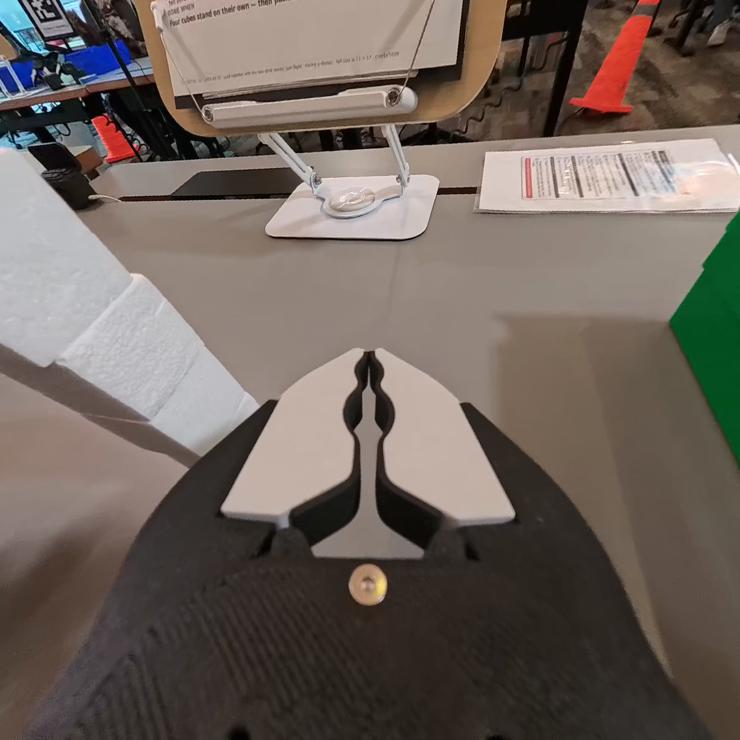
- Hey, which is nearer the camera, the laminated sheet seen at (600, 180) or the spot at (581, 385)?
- the spot at (581, 385)
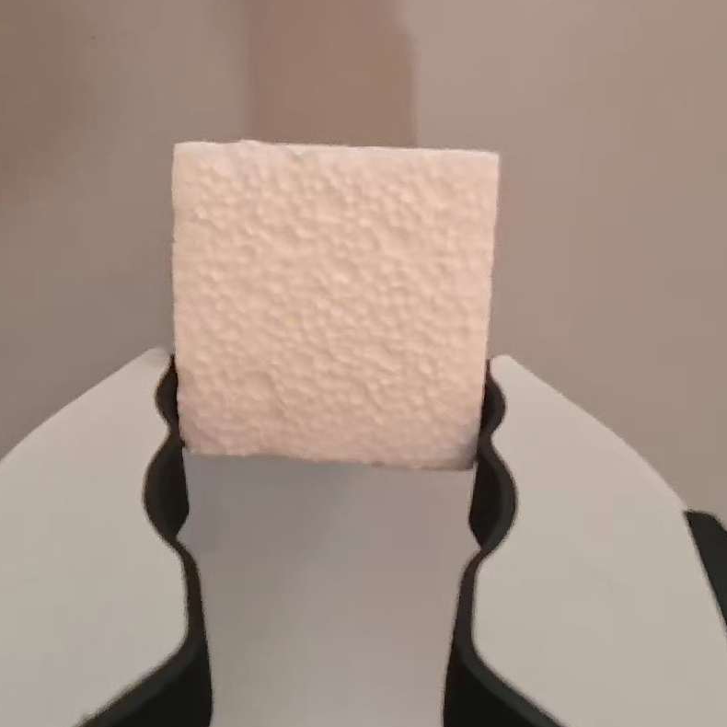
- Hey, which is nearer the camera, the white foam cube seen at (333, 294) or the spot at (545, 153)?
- the white foam cube seen at (333, 294)
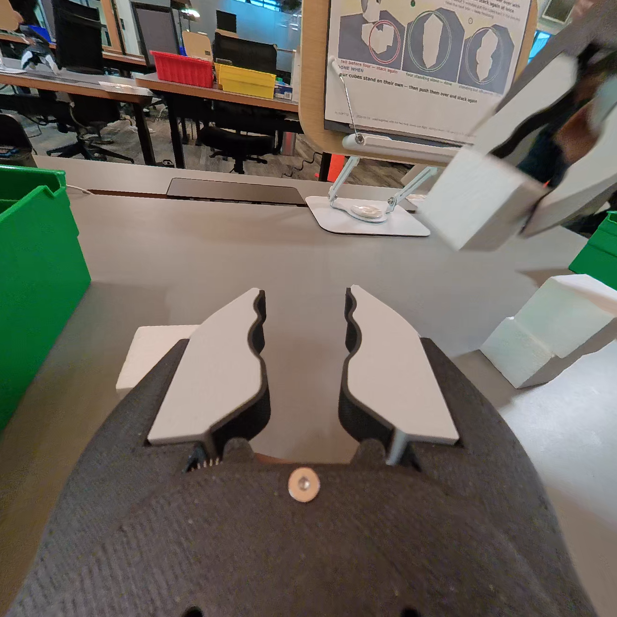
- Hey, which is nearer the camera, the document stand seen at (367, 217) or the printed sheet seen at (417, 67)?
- the printed sheet
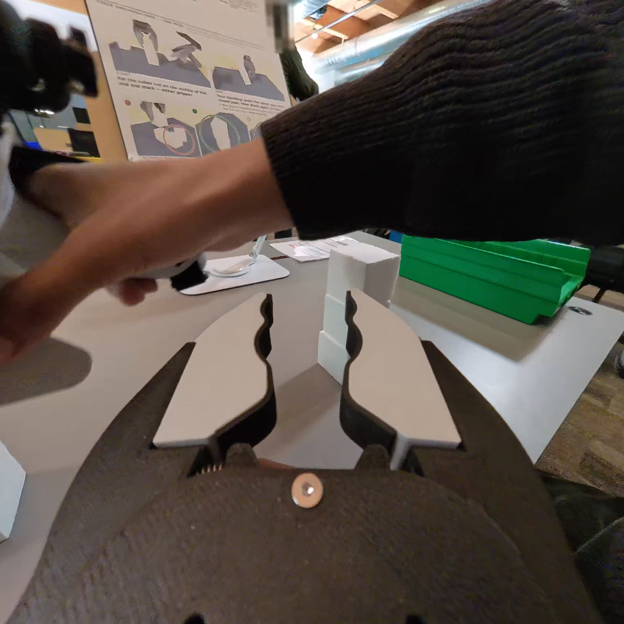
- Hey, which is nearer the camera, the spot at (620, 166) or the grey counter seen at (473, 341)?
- the spot at (620, 166)
